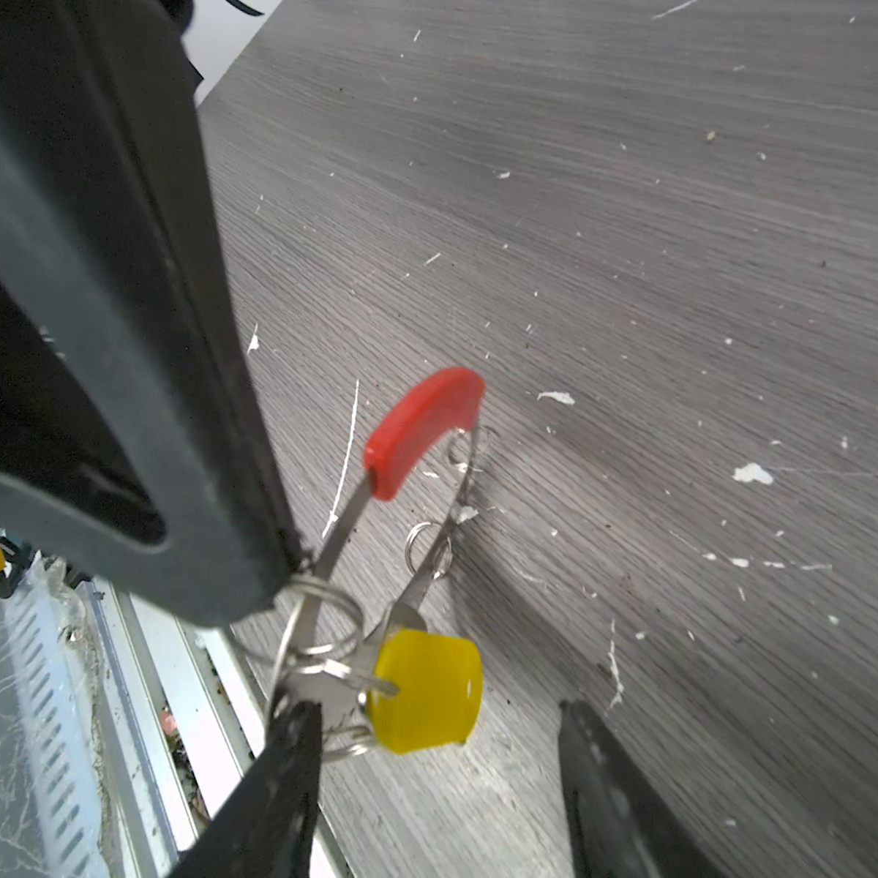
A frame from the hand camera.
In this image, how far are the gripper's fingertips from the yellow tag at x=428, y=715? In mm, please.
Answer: 13 mm
